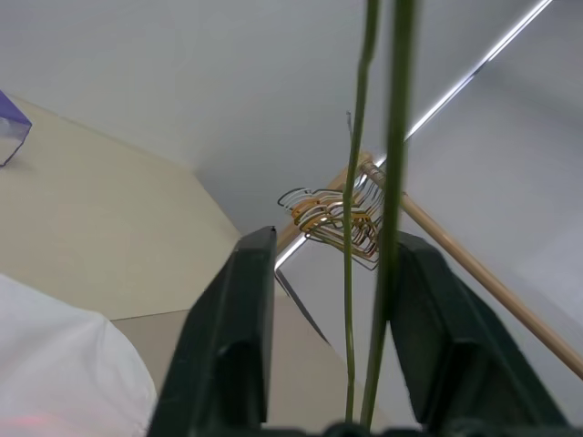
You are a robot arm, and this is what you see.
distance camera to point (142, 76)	0.61m
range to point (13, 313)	0.27m
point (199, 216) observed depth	0.77m
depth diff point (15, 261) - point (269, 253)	0.24m
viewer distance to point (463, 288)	0.07m
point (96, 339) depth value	0.29m
